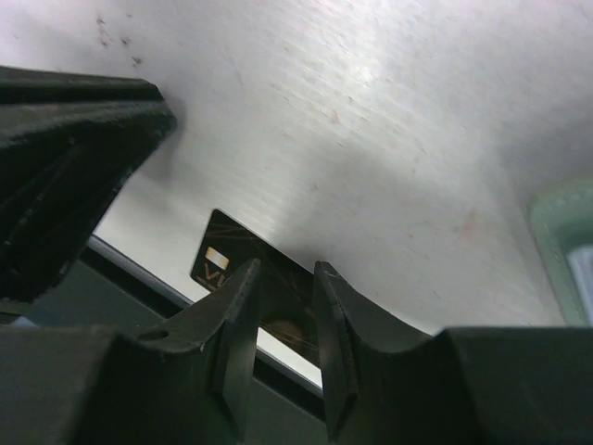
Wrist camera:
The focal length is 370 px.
<question>How far are the tips of the gripper jaws from the black credit card at <287, 315>?</question>
<answer>The black credit card at <287, 315> is located 3.6 cm from the end effector's fingertips.</answer>
